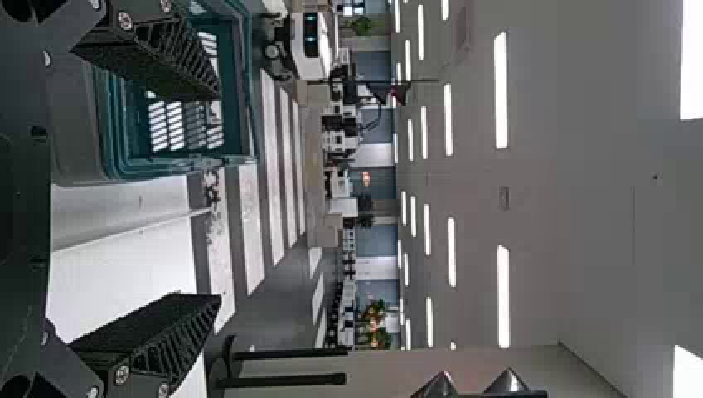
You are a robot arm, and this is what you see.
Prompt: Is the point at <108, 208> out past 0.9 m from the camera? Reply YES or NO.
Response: NO

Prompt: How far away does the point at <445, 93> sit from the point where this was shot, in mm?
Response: Estimated at 6433 mm.

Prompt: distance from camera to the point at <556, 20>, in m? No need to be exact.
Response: It's about 2.92 m away.

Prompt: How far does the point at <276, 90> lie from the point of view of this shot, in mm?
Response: Close to 4666 mm.

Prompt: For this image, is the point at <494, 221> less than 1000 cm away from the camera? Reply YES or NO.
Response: YES

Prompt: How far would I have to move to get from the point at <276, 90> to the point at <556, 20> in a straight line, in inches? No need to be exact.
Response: Around 125 in.

